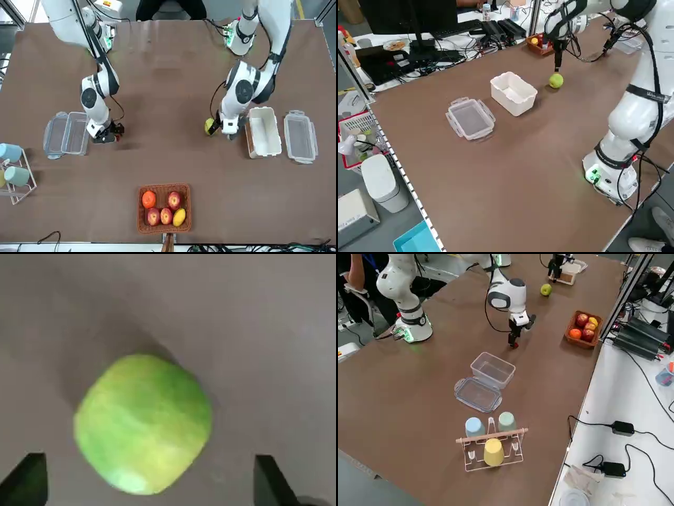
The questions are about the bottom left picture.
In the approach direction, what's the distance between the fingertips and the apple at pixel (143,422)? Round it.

3 cm

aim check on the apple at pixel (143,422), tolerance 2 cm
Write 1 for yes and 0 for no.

1

